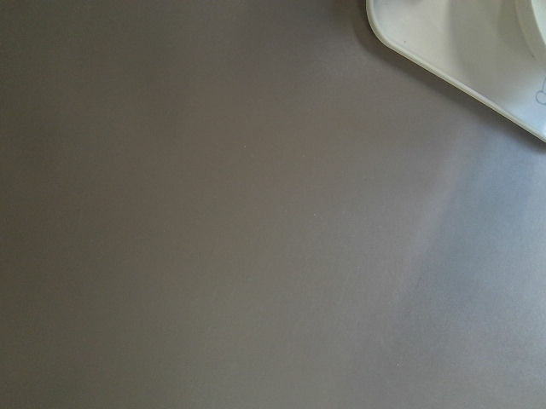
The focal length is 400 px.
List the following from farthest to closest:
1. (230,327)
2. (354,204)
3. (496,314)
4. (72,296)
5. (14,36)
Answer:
(496,314) > (354,204) > (230,327) > (72,296) > (14,36)

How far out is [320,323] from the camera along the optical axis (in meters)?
0.343

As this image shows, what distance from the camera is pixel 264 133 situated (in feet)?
0.993

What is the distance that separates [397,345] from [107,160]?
304 mm

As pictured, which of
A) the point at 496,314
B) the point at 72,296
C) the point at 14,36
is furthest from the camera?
the point at 496,314

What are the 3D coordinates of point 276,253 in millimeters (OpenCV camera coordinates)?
(3, 38, 319)

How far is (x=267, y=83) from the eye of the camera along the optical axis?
299mm

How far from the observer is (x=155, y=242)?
28.3 cm

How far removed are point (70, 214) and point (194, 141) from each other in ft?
0.315

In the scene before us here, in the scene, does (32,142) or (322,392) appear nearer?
(32,142)

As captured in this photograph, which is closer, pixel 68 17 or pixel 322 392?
pixel 68 17

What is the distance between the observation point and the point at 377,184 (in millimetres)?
347

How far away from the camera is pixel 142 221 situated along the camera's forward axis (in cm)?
27.8

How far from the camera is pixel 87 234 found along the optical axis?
0.266 metres

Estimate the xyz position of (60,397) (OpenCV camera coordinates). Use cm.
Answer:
(-14.7, 13.2, 27.3)

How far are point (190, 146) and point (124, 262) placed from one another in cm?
9.4

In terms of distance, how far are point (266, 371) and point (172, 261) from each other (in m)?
0.125

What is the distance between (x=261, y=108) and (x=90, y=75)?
118 mm

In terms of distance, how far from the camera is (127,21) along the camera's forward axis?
10.19 inches

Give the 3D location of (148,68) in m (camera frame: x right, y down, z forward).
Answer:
(-0.084, -0.093, 0.267)

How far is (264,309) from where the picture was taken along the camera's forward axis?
32.2cm

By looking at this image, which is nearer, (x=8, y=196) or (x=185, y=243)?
(x=8, y=196)

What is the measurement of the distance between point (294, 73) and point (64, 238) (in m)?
0.202
